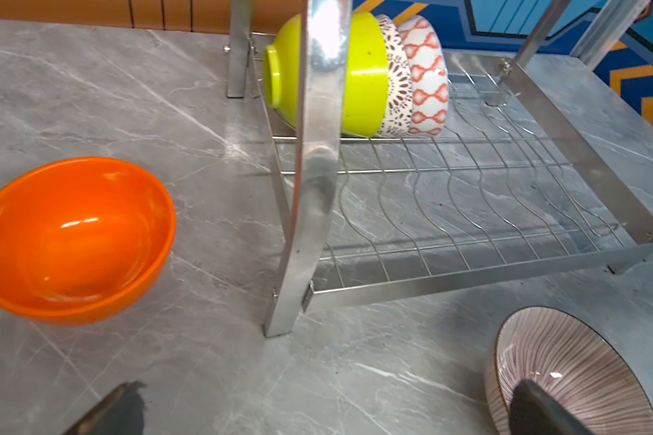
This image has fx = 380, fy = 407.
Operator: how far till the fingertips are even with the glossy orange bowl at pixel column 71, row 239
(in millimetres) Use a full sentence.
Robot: Projected onto the approach axis, the distance from the fingertips to the glossy orange bowl at pixel column 71, row 239 comes to 159 mm.
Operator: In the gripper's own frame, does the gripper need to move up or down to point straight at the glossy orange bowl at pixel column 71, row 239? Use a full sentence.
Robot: In gripper coordinates, the vertical direction toward the glossy orange bowl at pixel column 71, row 239 is down.
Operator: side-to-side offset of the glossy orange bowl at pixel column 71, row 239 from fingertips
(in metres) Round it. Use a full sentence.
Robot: Seen from the wrist camera, the glossy orange bowl at pixel column 71, row 239 is offset from the fingertips by 0.18 m to the left.
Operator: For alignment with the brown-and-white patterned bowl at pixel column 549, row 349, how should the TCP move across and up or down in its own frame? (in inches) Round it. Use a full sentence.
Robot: The alignment correction needed for the brown-and-white patterned bowl at pixel column 549, row 349 in gripper coordinates is 7 in to the right and 6 in down.
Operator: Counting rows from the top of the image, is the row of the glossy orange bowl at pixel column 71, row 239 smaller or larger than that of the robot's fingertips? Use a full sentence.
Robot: The row number is smaller for the glossy orange bowl at pixel column 71, row 239.
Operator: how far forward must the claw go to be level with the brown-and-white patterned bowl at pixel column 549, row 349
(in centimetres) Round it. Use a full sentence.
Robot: Measured along the approach axis, the fingertips are short of the brown-and-white patterned bowl at pixel column 549, row 349 by 15 cm.
